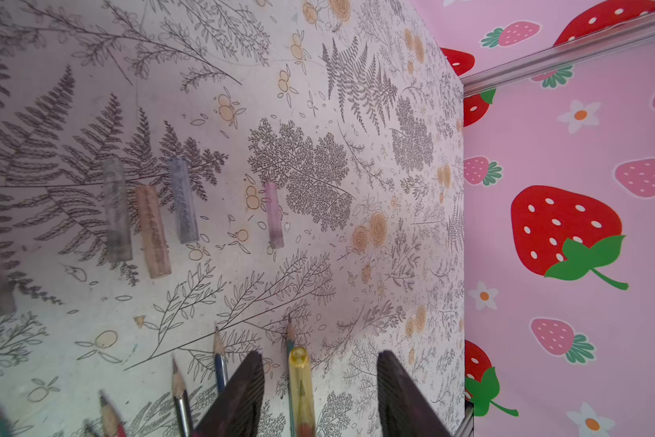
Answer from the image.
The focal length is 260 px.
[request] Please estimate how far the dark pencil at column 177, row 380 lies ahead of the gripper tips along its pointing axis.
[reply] Measured along the approach axis, the fingertips are short of the dark pencil at column 177, row 380 by 2.9 centimeters.
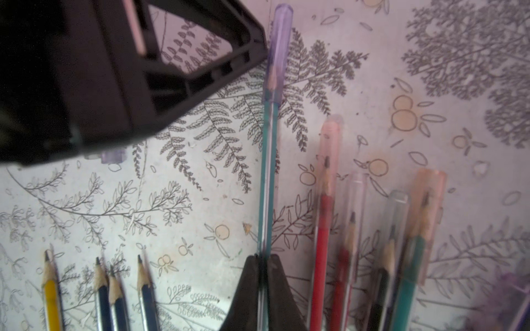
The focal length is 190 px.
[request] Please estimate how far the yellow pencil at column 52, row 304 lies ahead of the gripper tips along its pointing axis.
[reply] Measured along the approach axis, the fingertips are short of the yellow pencil at column 52, row 304 by 0.9 centimeters.
